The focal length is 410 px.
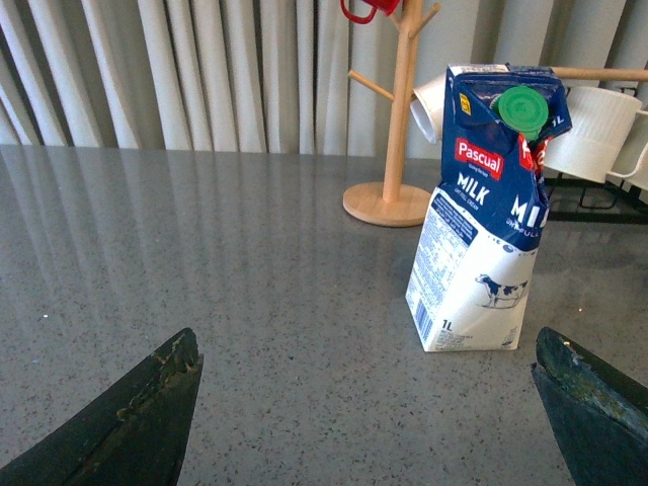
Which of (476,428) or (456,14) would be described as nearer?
(476,428)

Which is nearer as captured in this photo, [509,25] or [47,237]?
[47,237]

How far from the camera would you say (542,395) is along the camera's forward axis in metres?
0.095

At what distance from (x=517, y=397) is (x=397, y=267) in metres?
0.174

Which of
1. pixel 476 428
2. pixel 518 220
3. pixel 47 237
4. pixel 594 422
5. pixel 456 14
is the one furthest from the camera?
pixel 456 14

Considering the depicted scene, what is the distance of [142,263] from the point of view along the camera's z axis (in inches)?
15.96

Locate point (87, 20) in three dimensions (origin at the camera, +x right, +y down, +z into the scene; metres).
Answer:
(-0.381, -0.368, 0.644)

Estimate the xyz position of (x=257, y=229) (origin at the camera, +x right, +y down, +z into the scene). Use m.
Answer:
(-0.079, -0.024, 0.483)

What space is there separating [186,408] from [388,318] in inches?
10.52

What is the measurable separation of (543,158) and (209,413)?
25.0 cm

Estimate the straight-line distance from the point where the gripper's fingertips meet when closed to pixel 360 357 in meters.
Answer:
0.208

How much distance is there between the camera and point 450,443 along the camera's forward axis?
0.786ft

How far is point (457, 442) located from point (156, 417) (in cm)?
21.5

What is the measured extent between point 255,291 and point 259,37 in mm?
482

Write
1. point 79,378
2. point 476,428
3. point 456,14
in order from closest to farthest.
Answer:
1. point 476,428
2. point 79,378
3. point 456,14

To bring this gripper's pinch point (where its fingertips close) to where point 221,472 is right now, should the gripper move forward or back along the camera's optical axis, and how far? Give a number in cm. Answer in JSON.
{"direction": "forward", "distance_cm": 11.8}

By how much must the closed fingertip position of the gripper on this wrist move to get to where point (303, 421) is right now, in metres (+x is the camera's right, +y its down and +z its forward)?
(-0.022, 0.086, 0.149)

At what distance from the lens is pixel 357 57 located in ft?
2.122

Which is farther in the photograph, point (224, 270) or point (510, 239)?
point (224, 270)

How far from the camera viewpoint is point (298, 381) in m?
0.279

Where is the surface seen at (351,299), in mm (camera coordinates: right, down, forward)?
(25, 45, 365)

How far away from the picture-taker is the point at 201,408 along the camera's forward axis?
256 mm

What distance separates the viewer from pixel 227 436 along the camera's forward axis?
0.239 meters

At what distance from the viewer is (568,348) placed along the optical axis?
0.087m

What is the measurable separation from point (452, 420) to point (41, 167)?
2.312 feet

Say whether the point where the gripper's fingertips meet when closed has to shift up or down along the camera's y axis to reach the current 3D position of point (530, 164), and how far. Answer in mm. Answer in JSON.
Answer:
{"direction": "up", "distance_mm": 67}

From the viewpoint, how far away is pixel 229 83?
690mm
